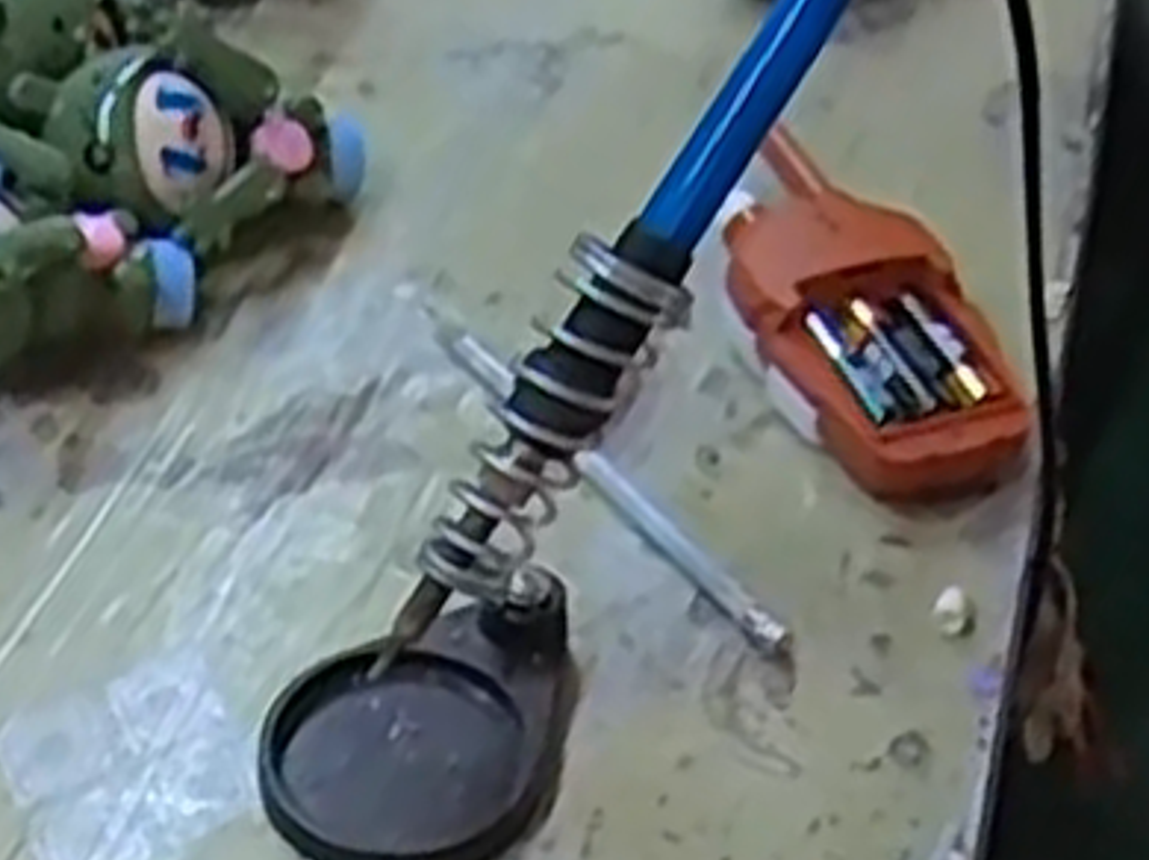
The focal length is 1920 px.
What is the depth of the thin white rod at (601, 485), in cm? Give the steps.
Edge pixels: (425, 313), (789, 657)
True span ≈ 13.8 cm
Apparent span = √((789 − 425)² + (657 − 313)²) = 501 px
Distance from the camera = focal length × true span / apparent span = 1920 × 13.8 / 501 = 52.9 cm
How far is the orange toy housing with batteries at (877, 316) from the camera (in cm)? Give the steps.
Edge pixels: (773, 131), (977, 495)
True span ≈ 12.3 cm
Apparent span = √((977 − 773)² + (495 − 131)²) = 417 px
Distance from the camera = focal length × true span / apparent span = 1920 × 12.3 / 417 = 56.6 cm
